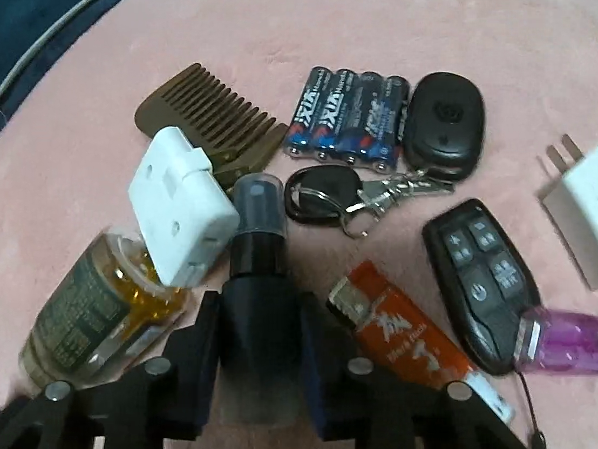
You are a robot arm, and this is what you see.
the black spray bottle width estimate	2.6 cm
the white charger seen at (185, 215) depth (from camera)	12.4 cm
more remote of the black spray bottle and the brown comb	the brown comb
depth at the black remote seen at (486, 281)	9.6 cm
